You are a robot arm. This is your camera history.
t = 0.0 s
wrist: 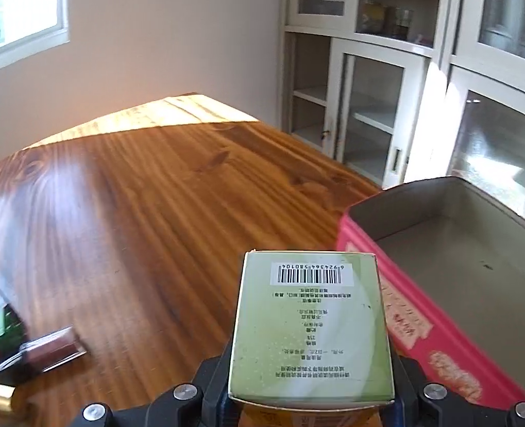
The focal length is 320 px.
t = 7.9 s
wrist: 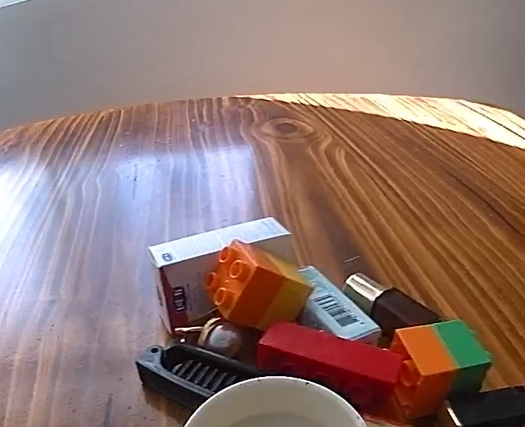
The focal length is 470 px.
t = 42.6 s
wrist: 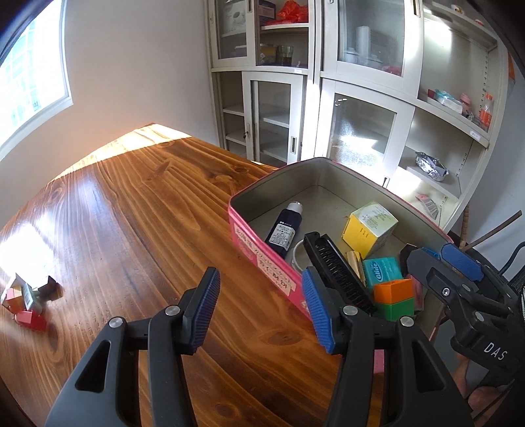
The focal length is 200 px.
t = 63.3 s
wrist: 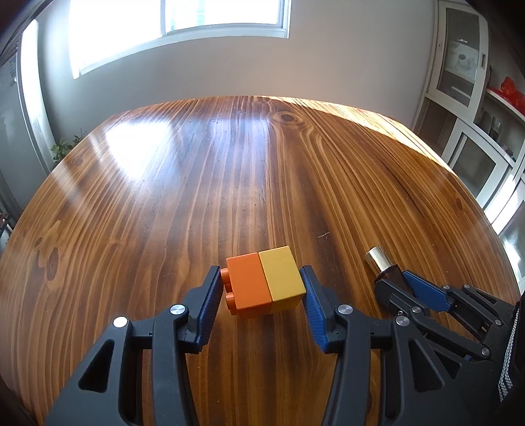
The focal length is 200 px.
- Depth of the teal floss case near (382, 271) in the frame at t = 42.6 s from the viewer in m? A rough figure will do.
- About 0.19m.
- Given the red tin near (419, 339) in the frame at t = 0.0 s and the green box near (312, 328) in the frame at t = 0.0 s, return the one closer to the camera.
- Should be the green box.
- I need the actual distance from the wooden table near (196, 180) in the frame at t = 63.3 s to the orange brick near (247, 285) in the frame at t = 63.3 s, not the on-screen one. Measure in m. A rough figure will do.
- Roughly 0.17m.
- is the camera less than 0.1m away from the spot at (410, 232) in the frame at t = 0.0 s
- No
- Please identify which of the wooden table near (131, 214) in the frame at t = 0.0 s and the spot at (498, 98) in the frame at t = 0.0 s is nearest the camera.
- Closer: the wooden table near (131, 214) in the frame at t = 0.0 s
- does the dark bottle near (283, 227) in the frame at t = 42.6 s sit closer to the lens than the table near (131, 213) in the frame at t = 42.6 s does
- Yes
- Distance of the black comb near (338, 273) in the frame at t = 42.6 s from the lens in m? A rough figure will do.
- Close to 0.17m.
